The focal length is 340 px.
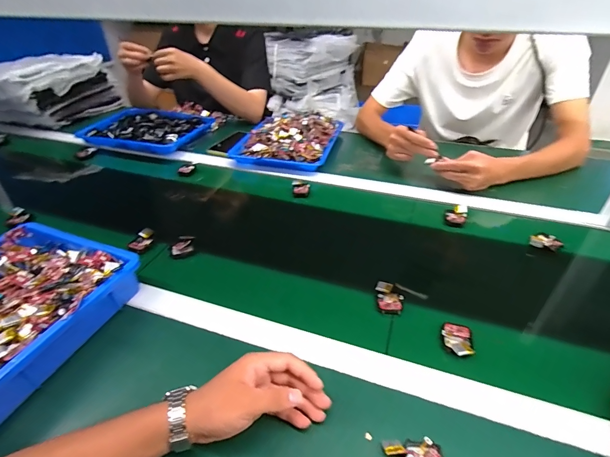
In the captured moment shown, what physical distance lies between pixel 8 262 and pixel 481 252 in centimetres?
105.9

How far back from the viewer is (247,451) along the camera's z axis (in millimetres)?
354

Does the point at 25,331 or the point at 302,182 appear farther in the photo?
the point at 302,182

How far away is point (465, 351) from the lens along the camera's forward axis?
0.424 m

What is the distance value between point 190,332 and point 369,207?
1.770 feet

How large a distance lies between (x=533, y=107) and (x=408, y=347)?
0.809 m

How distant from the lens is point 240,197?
1.455 meters

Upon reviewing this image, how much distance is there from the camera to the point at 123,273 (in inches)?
18.58

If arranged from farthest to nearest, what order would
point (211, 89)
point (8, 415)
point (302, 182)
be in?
point (211, 89), point (302, 182), point (8, 415)

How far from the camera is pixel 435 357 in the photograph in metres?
0.431

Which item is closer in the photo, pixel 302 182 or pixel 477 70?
pixel 302 182

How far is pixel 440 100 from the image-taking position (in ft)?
3.086

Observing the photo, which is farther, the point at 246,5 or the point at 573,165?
the point at 246,5

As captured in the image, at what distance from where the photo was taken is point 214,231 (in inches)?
59.48

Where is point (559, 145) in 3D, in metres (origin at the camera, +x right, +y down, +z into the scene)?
(0.555, -0.181, 0.747)

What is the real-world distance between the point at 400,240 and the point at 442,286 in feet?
0.621

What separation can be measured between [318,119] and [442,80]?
0.347 m

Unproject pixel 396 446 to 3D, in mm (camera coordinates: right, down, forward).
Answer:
(91, 217, 342)

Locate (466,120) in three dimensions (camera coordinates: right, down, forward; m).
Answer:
(0.431, -0.287, 0.912)

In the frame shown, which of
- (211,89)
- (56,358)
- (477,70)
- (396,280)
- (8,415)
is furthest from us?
(396,280)

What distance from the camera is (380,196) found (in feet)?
2.812

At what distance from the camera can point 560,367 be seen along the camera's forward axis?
0.413m

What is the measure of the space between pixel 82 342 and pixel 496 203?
2.573 ft
